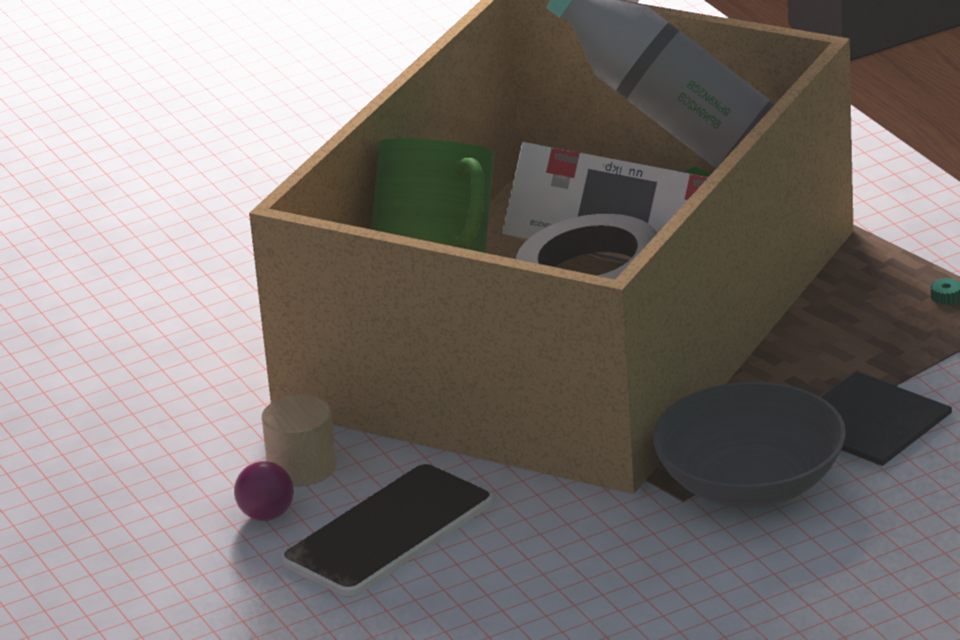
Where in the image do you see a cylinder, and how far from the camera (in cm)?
[300, 438], 279.8 cm

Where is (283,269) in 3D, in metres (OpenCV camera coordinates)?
(-0.143, -0.037, 2.830)

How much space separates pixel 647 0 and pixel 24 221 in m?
0.62

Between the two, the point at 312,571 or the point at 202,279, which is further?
the point at 202,279

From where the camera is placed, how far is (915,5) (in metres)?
4.87

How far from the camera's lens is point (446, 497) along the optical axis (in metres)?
2.78

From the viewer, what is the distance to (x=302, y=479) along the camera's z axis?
2816 mm

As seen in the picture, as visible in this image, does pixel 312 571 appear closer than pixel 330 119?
Yes

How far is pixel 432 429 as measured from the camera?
2.84 m

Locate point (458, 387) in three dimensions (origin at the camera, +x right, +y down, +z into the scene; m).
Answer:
(-0.015, 0.049, 2.807)

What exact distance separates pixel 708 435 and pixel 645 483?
0.197 feet

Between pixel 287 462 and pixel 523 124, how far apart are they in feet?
1.55

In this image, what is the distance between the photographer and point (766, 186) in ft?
9.49

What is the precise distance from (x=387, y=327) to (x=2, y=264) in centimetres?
44.9

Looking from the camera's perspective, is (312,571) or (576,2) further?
(576,2)

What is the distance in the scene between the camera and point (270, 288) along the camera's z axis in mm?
2846

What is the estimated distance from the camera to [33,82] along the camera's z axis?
3.39m

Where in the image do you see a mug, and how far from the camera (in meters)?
(434,191), 2.894 meters

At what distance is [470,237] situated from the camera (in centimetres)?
287.2
